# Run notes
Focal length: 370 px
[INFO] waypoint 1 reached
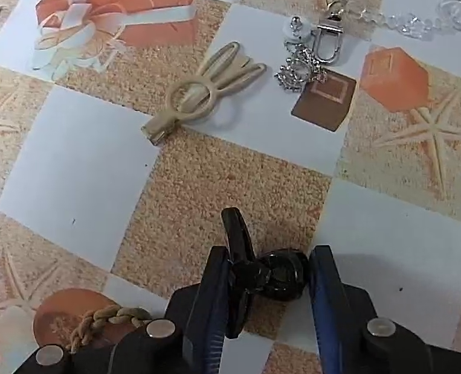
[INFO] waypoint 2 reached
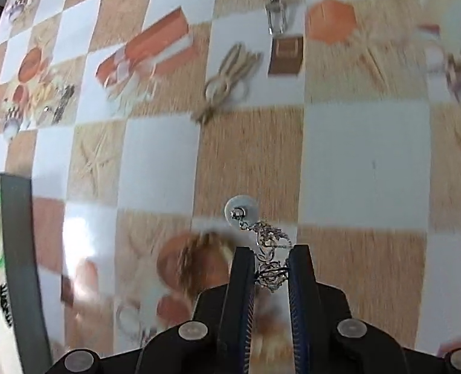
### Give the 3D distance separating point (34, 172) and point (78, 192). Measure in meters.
0.080 m

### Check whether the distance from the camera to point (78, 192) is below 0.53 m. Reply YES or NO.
YES

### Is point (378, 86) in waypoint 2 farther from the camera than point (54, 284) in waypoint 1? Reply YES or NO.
YES

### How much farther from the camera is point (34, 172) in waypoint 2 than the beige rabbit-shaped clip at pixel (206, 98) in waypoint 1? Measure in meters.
0.175 m

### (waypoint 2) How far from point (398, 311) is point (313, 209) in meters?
0.068 m

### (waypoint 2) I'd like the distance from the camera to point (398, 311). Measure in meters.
0.160 m

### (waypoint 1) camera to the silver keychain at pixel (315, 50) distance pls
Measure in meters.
0.147 m

